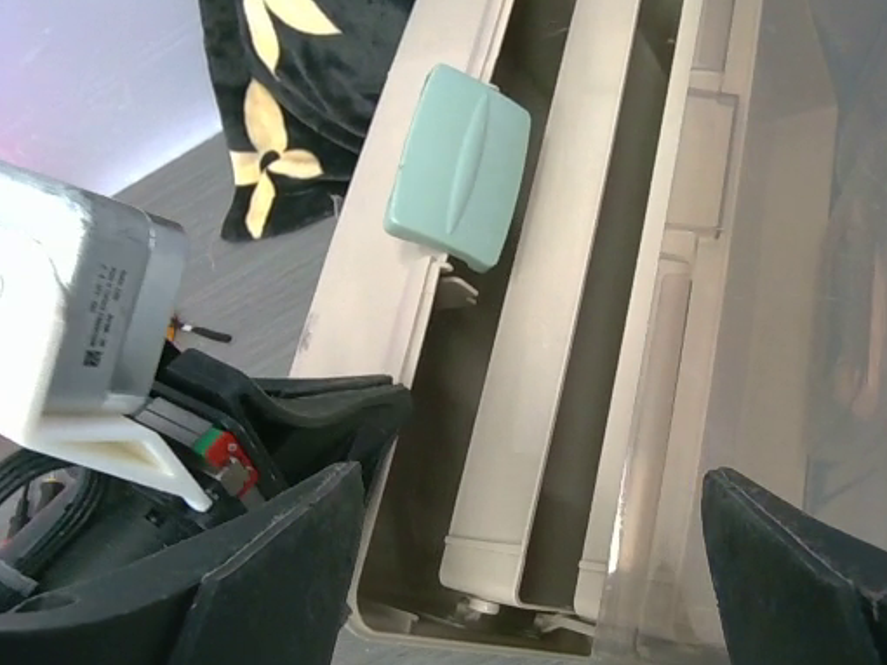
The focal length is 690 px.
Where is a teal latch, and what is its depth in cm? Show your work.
Location: (458, 180)
Endpoints: (403, 149), (519, 187)
Size in the image = √((519 − 403)² + (187 − 149)²) = 122 px
Real size ≈ 5.4 cm
Depth = focal length × real size ÷ size in the image = 690 × 5.4 ÷ 122 = 30.5 cm
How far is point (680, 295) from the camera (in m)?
0.27
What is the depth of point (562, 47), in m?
0.40
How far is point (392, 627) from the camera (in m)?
0.26
